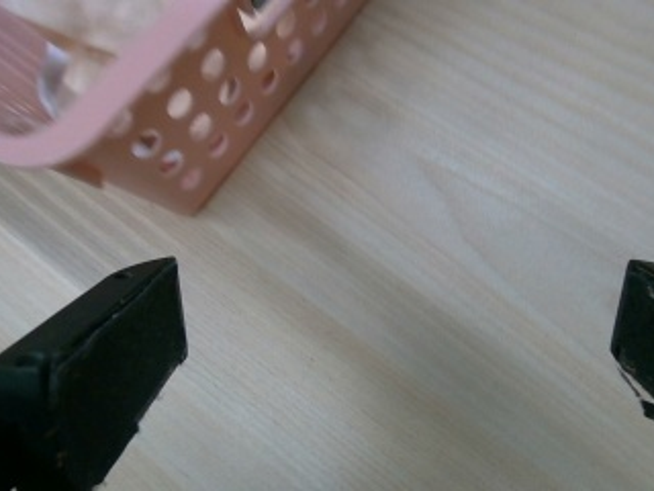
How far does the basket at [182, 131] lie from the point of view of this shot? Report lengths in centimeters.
The camera is 14.0 centimeters from the basket at [182, 131].

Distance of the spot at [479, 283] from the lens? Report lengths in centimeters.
Roughly 16.2 centimeters.

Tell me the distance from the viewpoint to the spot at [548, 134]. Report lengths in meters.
I'd estimate 0.168 meters.

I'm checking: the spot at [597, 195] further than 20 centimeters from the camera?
no

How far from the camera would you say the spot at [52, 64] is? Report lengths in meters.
Around 0.185 meters.

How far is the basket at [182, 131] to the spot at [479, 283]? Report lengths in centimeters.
11.4 centimeters

